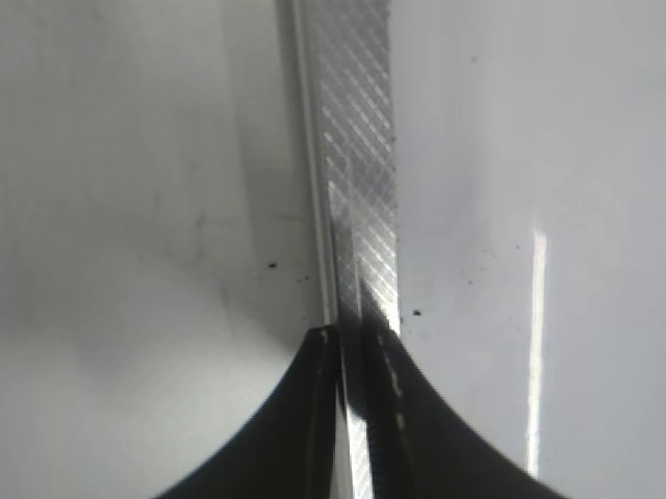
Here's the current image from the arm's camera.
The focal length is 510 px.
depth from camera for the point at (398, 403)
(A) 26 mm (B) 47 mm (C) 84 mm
(C)
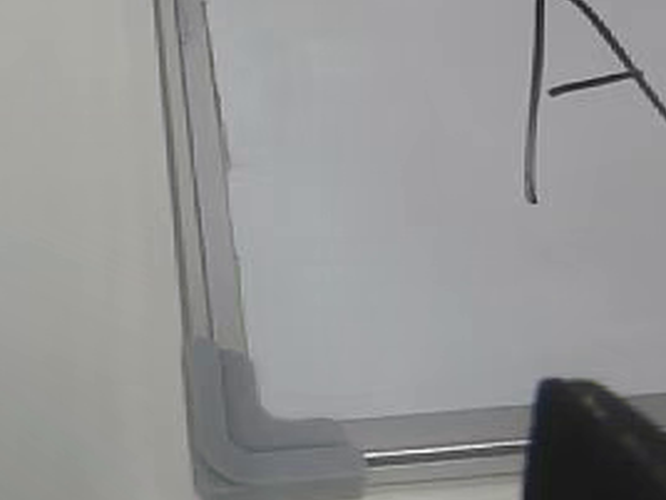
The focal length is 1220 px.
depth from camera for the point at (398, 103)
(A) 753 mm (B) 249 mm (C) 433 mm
(C)
